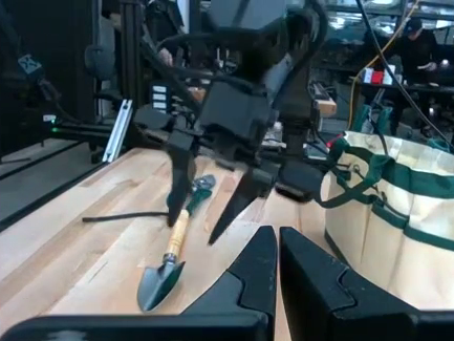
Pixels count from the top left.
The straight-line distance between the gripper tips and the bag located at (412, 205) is 0.24 m.
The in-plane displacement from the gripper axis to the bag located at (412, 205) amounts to 0.13 m to the right and 0.07 m down.
